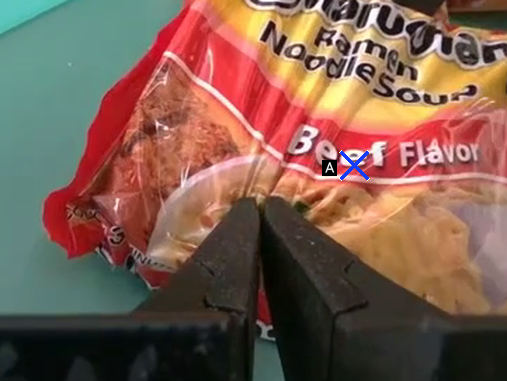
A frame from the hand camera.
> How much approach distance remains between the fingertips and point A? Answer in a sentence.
In the gripper's forward direction, the gap from the tips to point A measures 0.008 m.
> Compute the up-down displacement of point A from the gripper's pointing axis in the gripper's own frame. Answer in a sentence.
In the wrist camera image, the vertical offset of point A from the gripper's pointing line is 0.011 m up.
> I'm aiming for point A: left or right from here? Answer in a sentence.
To grasp point A, the jaws have to slide right.
